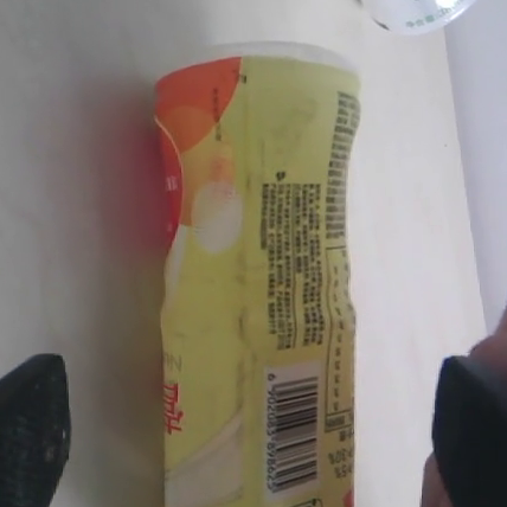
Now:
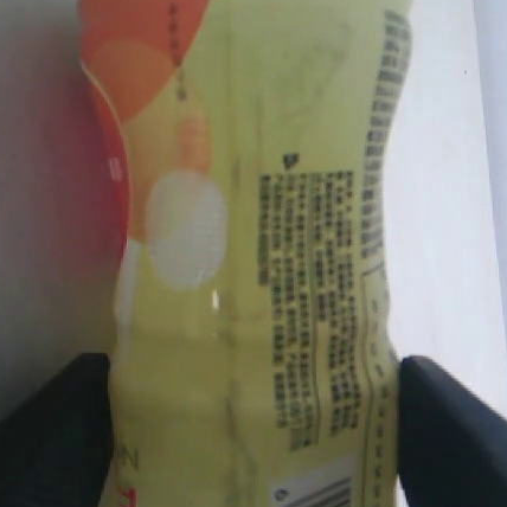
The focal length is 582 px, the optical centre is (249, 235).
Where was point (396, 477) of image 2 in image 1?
[349, 387]
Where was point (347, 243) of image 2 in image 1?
[316, 227]
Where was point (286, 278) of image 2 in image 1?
[277, 246]
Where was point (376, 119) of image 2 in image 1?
[334, 154]
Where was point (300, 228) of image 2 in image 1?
[286, 216]
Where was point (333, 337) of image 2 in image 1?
[306, 283]
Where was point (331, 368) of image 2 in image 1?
[304, 303]
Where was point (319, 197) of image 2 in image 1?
[298, 198]
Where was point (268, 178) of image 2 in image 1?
[267, 185]
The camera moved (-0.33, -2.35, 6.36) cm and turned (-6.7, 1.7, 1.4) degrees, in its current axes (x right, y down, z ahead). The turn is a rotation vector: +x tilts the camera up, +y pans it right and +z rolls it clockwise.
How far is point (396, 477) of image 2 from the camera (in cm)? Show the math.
Match in image 1: (349, 387)
Lens distortion: small
With the camera's turn undone = (349, 387) rotated by (6.7, -1.7, -1.4) degrees = (332, 313)
Disparity in y = 313 - 477 = -164 px
Pixels from centre = 313 - 235 = 78 px
Depth = (focal length · move down - pixels from centre · move ahead) / disparity = (582 · (-2.35) - 78 · 6.36) / (-164) = (-1367.7 - 496.08) / (-164) = -1863.78 / (-164) = 11.4 cm
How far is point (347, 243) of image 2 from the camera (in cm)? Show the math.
Match in image 1: (316, 227)
Lens distortion: small
With the camera's turn undone = (316, 227) rotated by (6.7, -1.7, -1.4) degrees = (298, 157)
Disparity in y = 157 - 243 = -86 px
Pixels from centre = 157 - 235 = -78 px
Depth = (focal length · move down - pixels from centre · move ahead) / disparity = (582 · (-2.35) - (-78) · 6.36) / (-86) = (-1367.7 - (-496.08)) / (-86) = -871.62 / (-86) = 10.1 cm
